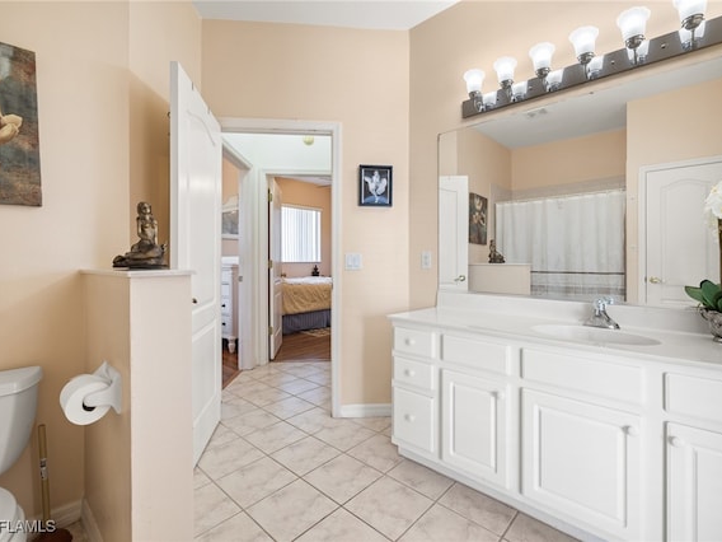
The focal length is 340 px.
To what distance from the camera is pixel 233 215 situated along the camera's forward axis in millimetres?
5019

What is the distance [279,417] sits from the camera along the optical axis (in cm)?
243

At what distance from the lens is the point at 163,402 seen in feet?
3.59

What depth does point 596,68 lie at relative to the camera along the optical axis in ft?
5.13

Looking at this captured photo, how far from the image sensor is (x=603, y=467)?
1.18 m

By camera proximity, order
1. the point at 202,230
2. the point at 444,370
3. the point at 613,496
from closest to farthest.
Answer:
the point at 613,496
the point at 444,370
the point at 202,230

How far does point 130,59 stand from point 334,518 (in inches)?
91.3

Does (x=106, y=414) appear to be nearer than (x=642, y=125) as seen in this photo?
Yes

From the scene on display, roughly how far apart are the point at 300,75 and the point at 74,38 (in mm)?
1245

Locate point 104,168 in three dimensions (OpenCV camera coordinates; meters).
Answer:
(-1.16, -0.46, 1.59)

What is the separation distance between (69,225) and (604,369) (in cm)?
219

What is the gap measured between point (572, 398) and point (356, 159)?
189 centimetres

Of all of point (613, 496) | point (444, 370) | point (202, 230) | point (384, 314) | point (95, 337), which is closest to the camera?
point (613, 496)

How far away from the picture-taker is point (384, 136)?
2.39m

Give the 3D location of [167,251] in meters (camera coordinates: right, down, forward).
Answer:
(-1.10, -0.11, 1.98)

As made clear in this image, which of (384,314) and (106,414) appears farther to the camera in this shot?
(384,314)

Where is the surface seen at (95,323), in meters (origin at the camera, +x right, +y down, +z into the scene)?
(-1.03, 0.21, 1.36)

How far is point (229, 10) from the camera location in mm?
2253

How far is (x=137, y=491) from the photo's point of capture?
1045 millimetres

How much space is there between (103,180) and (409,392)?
1.79 meters

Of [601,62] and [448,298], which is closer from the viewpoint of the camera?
[601,62]

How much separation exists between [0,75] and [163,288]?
1.07 meters

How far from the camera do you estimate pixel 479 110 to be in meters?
1.99
